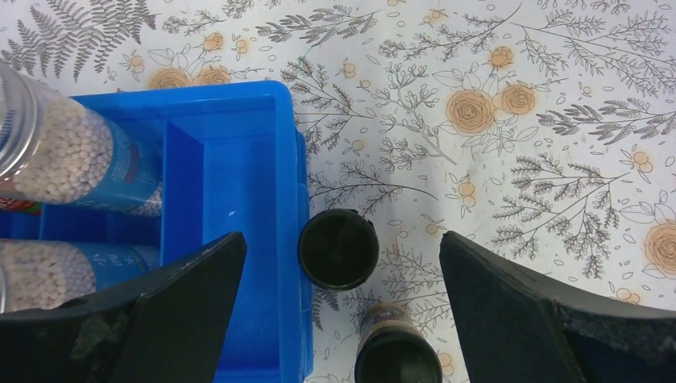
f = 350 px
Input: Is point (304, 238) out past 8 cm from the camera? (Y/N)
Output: Y
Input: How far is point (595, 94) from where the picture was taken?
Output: Around 28.2 cm
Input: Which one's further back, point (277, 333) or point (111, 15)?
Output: Point (111, 15)
